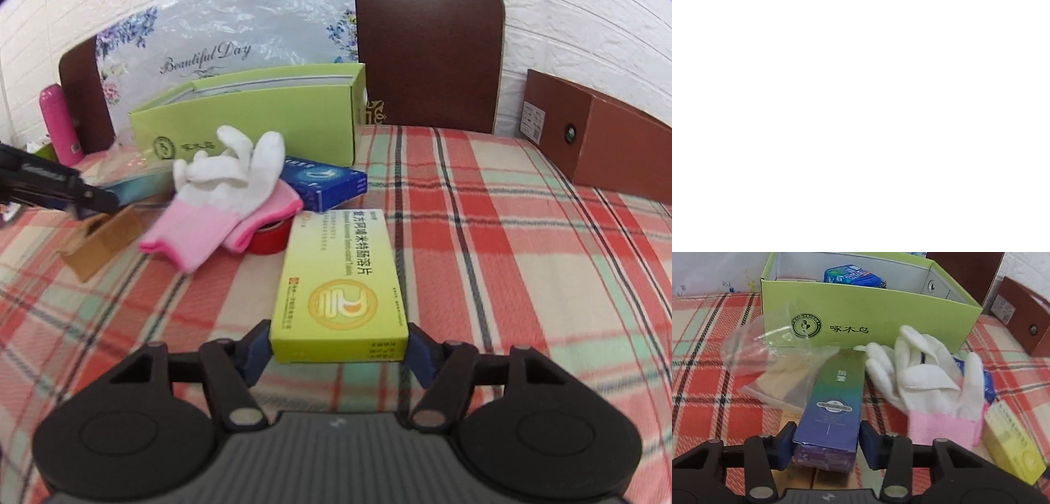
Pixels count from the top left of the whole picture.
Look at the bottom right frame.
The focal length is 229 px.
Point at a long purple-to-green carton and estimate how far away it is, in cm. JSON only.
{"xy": [831, 405], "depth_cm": 15.0}
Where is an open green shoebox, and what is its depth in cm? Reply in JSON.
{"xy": [862, 316], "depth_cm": 24.5}
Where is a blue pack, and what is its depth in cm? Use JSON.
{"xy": [853, 276], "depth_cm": 26.0}
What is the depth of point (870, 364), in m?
0.233
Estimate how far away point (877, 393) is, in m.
0.241
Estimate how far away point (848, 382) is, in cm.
17.1
